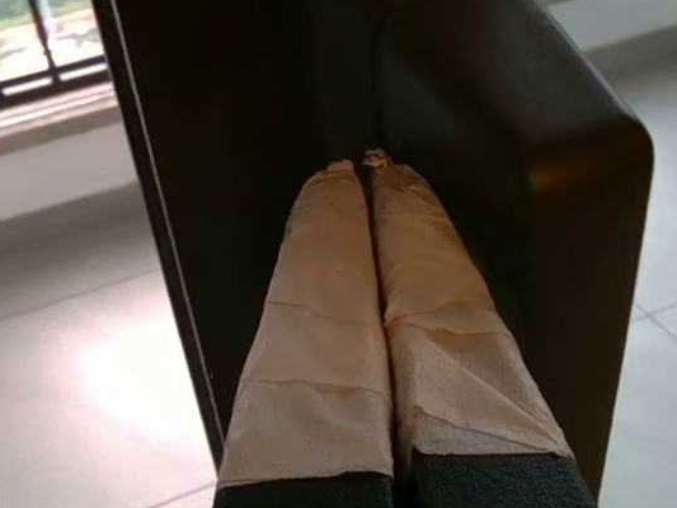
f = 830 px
Query: Camera distance of pixel (159, 408)?
(A) 1.49 m (B) 0.86 m (C) 0.49 m (D) 0.28 m
Result: (A)
Query: I'm trying to figure out how much farther back pixel (668, 67) is than pixel (90, 408). Any idea?
(A) 0.77 m (B) 0.41 m
Result: (A)
Query: Estimate the distance between the camera and pixel (40, 215).
(A) 0.20 m (B) 1.90 m (C) 0.42 m (D) 0.89 m
Result: (B)
Query: camera to pixel (52, 431) longer than camera to pixel (71, 229)?
(A) Yes (B) No
Result: (B)
Query: what is distance between pixel (40, 215) and pixel (668, 67)
(A) 1.70 m (B) 1.09 m
Result: (A)
